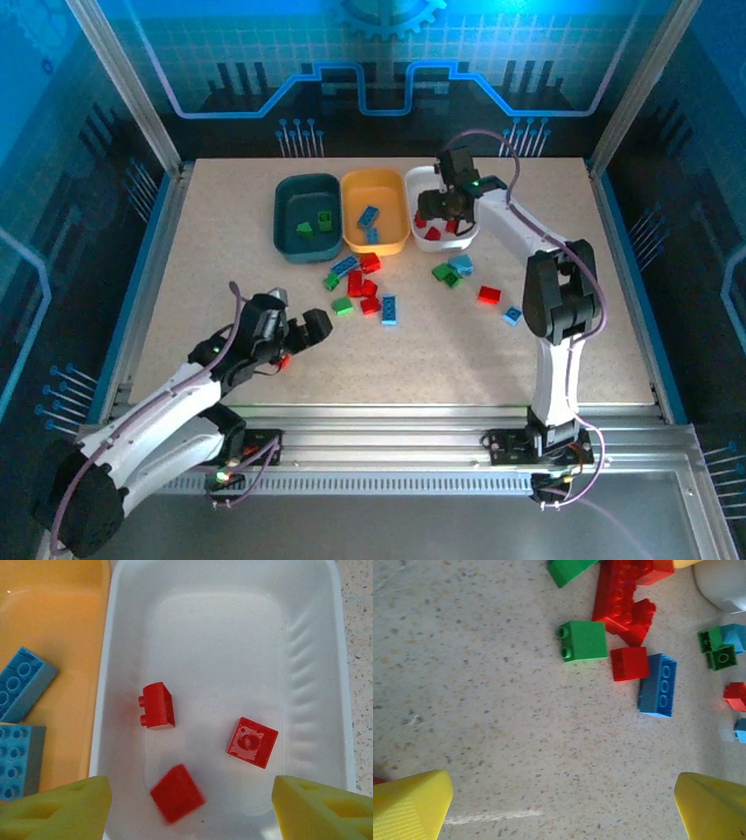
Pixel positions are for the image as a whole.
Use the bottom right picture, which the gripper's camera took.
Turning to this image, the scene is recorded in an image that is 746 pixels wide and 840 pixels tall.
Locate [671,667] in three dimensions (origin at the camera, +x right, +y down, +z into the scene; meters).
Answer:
(0.125, -0.036, 0.250)

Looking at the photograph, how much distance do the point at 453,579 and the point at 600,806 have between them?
221 mm

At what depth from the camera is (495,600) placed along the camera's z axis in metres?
0.161

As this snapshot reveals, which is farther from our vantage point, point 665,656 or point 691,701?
point 691,701

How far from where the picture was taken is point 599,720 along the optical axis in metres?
0.216

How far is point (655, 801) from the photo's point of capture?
0.874 ft

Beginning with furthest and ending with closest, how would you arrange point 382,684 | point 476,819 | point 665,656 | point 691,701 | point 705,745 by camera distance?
point 705,745 > point 691,701 > point 665,656 > point 476,819 > point 382,684

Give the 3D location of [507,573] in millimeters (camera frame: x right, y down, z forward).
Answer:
(-38, -93, 165)

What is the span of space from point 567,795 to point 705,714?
26.8 centimetres

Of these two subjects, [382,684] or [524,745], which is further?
[524,745]

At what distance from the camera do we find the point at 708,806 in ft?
0.241

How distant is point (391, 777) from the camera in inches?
4.96

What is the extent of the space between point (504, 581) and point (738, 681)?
1.471 feet

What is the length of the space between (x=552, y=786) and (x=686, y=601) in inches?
11.91

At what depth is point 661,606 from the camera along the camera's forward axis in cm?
27.6

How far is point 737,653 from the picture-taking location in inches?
14.03

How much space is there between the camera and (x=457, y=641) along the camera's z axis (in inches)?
5.76

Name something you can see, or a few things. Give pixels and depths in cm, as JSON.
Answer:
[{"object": "worktop", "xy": [490, 705], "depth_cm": 15.8}]
